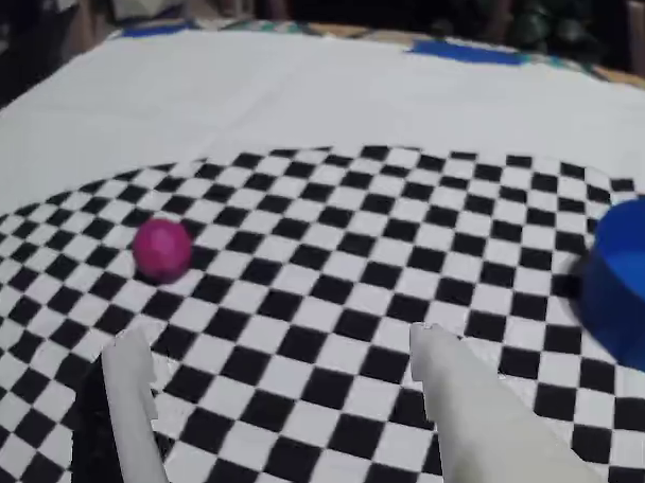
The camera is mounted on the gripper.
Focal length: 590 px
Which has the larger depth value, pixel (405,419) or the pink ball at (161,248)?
Farther: the pink ball at (161,248)
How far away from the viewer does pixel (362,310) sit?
Its depth is about 287 mm.
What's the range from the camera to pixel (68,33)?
The depth is 1104 mm.
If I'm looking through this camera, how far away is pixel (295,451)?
Approximately 225 mm.
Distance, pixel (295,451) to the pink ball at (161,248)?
Roughly 129 mm.
